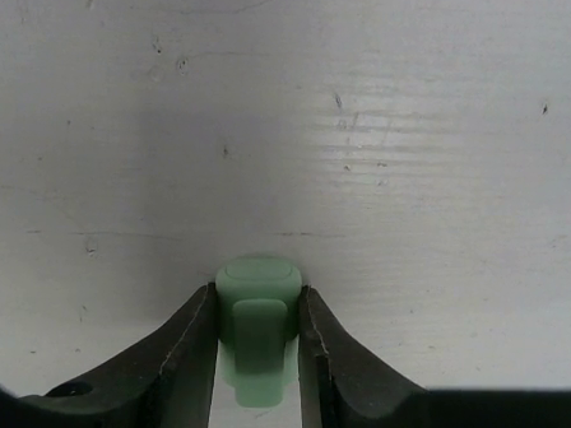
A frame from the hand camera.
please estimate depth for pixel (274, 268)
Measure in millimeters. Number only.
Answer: 138
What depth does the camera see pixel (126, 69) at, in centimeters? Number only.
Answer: 11.7
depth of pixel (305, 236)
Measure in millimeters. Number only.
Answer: 141
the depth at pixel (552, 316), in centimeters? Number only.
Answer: 16.3
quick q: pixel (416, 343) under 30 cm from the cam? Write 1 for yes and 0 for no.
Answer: 1
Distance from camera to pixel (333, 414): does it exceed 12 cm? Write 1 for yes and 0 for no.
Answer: 0
